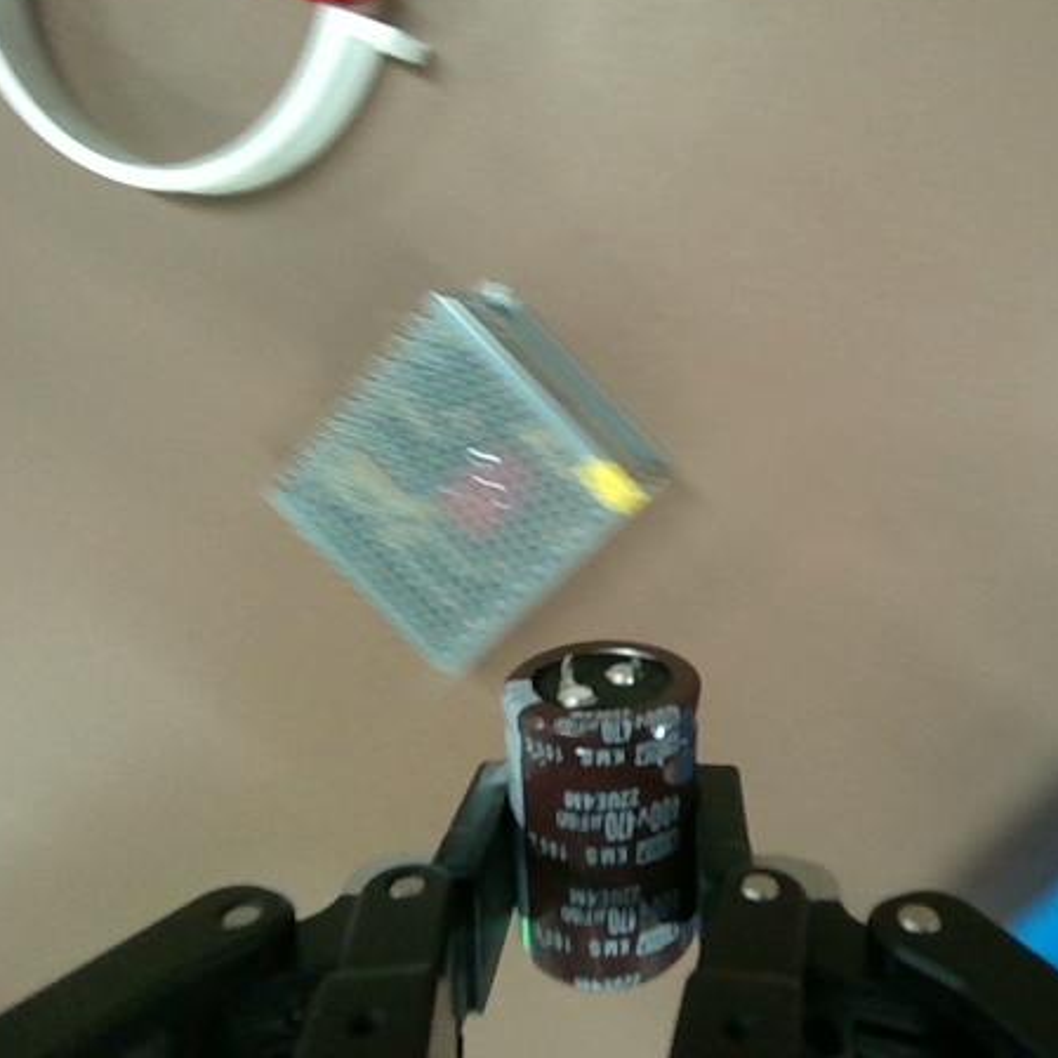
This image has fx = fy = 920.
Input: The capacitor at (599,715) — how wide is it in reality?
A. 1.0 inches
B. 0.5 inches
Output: A
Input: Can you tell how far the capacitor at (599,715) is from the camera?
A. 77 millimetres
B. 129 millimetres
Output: B
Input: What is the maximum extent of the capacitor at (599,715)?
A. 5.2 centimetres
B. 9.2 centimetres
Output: A
